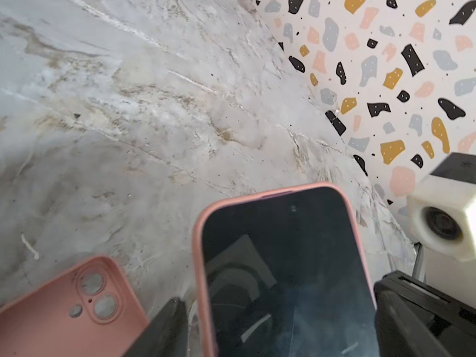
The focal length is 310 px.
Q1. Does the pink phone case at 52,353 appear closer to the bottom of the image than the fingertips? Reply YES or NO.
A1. YES.

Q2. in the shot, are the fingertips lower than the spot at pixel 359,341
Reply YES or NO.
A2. NO.

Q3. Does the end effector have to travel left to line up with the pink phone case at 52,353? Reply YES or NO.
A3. YES.

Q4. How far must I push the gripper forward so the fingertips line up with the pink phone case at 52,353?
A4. Approximately 2.0 in.

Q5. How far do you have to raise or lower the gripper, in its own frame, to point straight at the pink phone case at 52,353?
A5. 4.0 in down.

